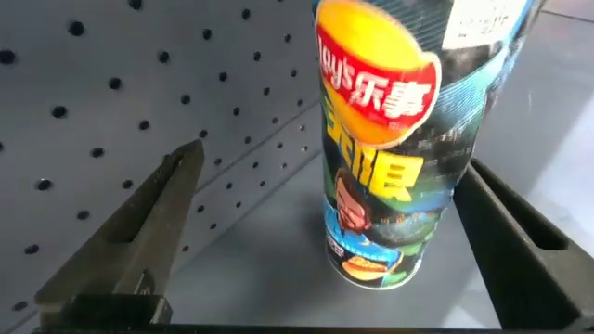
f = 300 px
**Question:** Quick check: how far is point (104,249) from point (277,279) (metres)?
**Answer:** ~0.16 m

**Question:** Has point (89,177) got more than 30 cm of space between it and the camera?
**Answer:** Nope.

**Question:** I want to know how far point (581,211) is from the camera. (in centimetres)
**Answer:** Roughly 23 cm.

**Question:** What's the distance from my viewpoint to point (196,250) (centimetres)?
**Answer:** Roughly 23 cm from the viewpoint.

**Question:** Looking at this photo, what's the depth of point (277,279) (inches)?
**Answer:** I'd say 9 in.

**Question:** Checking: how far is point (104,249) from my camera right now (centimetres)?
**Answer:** I'd estimate 7 cm.

